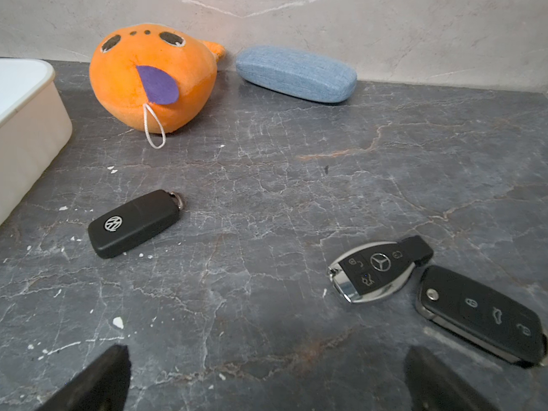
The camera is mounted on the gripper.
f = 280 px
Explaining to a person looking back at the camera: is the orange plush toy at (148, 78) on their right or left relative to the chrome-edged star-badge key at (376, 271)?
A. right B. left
A. right
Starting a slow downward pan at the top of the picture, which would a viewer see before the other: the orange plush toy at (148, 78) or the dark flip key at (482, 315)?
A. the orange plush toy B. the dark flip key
A. the orange plush toy
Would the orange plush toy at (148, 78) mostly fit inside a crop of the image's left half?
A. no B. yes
B. yes
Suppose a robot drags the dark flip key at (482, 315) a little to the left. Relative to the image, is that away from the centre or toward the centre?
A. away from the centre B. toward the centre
B. toward the centre
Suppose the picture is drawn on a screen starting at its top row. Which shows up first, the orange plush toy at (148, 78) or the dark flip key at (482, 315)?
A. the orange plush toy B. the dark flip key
A. the orange plush toy
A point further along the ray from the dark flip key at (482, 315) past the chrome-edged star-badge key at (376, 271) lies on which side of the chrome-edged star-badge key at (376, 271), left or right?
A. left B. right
A. left
